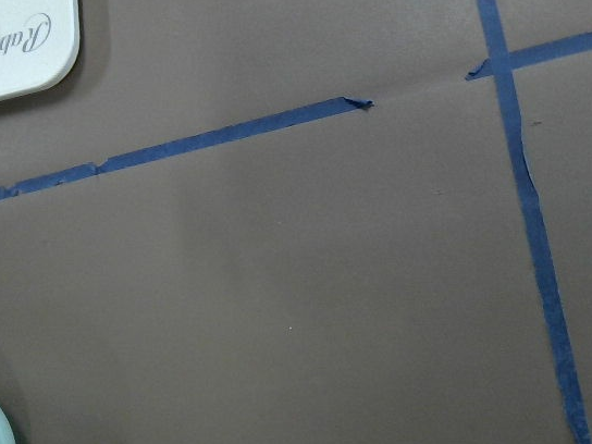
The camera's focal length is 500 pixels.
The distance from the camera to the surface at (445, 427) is 27.4 centimeters.
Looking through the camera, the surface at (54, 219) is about 36.1 centimeters away.
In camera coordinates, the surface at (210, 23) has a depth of 33.4 centimeters.
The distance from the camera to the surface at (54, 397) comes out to 35.1 centimeters.
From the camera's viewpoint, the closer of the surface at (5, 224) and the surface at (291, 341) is the surface at (291, 341).
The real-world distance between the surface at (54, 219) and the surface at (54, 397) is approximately 12.3 centimeters.
